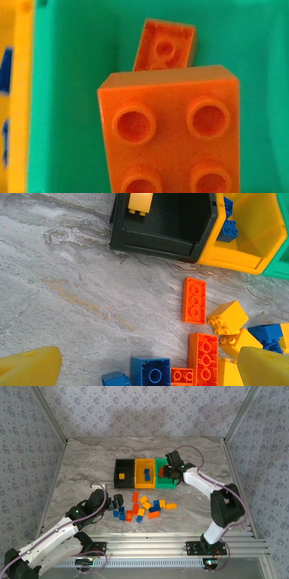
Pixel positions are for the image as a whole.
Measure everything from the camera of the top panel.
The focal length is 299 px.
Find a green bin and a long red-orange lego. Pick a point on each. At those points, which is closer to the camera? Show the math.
Green bin: pixel (84, 7), depth ≈ 15.9 cm
Long red-orange lego: pixel (175, 152), depth ≈ 6.7 cm
Comparison: 6.7 < 15.9
Closer to the camera: long red-orange lego
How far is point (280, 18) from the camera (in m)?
0.14
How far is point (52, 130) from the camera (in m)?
0.13
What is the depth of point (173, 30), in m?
0.18
